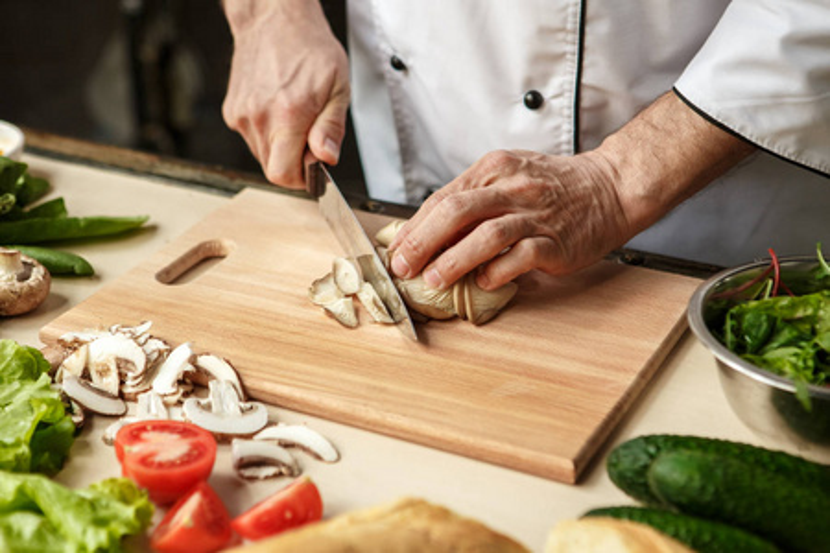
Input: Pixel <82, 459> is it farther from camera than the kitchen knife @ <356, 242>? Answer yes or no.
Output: no
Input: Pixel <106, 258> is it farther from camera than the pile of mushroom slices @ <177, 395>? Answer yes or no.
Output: yes
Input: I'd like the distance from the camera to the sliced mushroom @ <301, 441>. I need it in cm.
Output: 99.1 cm
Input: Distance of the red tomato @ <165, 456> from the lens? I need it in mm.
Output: 937 mm
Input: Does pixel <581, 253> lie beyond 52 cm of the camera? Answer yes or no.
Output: yes
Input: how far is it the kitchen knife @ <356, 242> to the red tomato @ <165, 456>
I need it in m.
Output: 0.288 m
